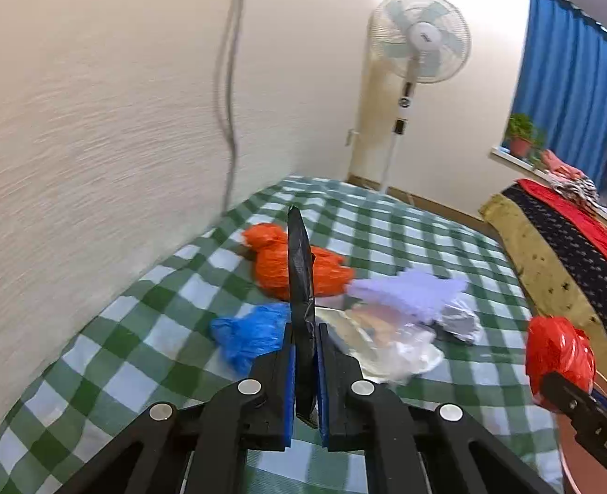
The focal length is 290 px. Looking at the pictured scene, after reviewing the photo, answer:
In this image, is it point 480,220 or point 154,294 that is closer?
point 154,294

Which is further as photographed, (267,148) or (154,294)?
(267,148)

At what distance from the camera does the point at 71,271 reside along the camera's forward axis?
17.3cm

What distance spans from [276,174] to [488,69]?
1.384m

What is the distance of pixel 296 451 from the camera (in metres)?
0.157

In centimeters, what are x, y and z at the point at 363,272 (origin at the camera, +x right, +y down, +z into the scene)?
(7.5, 3.2, 35.2)

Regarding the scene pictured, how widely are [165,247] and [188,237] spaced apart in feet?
0.149

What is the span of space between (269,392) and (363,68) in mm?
1311

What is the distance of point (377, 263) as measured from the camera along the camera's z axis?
1.231ft

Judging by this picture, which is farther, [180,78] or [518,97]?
[518,97]

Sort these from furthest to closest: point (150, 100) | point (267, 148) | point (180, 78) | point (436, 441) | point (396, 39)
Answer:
point (396, 39)
point (267, 148)
point (180, 78)
point (150, 100)
point (436, 441)

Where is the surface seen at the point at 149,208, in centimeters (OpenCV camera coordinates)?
(-15.1, -3.9, 25.2)

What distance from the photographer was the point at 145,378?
17.1 centimetres

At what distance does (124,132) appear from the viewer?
18.9 cm

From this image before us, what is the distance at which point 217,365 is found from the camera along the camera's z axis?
0.200 metres

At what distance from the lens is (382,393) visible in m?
0.068

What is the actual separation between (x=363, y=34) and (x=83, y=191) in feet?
3.710

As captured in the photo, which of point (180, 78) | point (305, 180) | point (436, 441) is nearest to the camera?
point (436, 441)

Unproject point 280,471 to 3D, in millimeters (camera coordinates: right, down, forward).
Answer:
(-16, 143, 143)

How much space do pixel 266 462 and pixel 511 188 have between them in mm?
1227

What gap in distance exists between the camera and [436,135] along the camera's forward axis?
52.16 inches

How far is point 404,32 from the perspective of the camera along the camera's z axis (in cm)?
87.3

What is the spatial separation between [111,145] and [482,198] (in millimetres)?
1710
